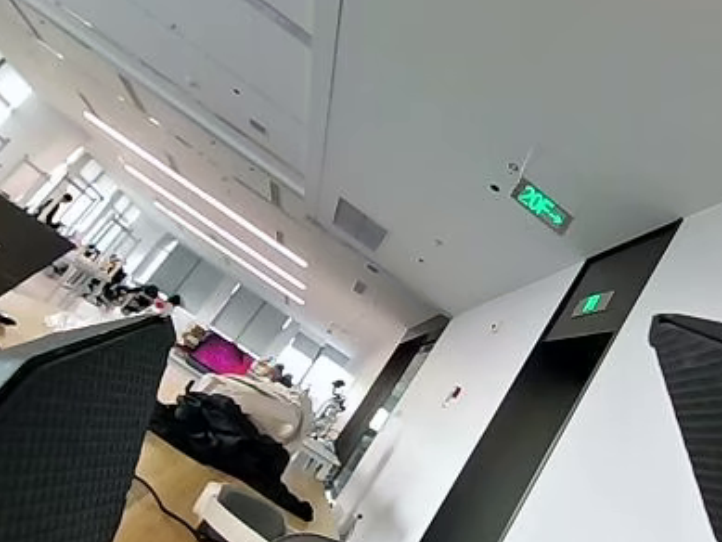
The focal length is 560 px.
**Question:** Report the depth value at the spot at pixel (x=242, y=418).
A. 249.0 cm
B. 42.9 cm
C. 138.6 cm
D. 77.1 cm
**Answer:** C

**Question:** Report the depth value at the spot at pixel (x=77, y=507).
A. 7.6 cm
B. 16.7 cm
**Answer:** A

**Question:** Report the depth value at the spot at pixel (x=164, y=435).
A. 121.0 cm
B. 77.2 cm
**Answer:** A

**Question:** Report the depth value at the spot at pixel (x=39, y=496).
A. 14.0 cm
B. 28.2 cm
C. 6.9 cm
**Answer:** C

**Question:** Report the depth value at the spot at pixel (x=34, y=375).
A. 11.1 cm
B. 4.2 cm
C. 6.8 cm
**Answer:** C

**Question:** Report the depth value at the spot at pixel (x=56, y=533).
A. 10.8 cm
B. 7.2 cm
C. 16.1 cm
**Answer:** B

